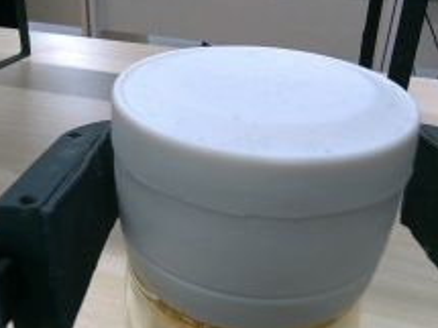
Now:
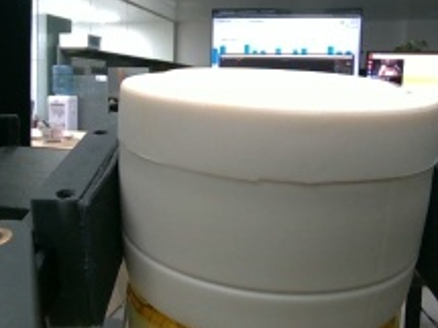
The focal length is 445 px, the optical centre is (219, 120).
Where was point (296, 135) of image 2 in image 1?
moved
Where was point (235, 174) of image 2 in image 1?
moved
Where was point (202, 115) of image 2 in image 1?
moved
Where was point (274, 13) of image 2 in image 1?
out of view
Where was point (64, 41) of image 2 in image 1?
out of view
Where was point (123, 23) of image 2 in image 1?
out of view
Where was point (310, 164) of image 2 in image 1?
moved
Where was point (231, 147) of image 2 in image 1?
moved
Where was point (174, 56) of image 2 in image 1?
out of view
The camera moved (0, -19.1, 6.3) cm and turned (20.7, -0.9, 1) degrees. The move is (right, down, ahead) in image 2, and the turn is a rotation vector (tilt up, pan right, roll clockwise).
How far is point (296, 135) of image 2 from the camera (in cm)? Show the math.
Same point in image 1: it moved, so can't triangulate
Estimated depth: about 6.1 cm
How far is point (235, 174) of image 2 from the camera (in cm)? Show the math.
Same point in image 1: it moved, so can't triangulate
Estimated depth: about 6.2 cm
